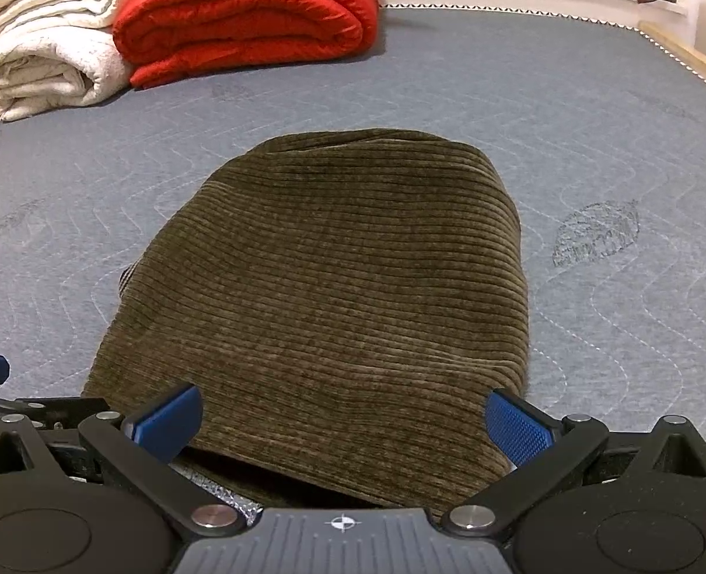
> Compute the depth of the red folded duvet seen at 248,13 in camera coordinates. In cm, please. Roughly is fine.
Roughly 73 centimeters from the viewpoint.
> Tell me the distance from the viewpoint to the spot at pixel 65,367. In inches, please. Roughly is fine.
Close to 13 inches.
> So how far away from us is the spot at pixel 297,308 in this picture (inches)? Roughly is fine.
It's about 11 inches away.
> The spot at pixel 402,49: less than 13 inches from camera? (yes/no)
No.
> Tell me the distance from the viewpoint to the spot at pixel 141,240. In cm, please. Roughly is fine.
Maybe 45 centimeters.
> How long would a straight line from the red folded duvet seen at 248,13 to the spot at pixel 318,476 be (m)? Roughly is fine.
Looks like 0.85 meters.
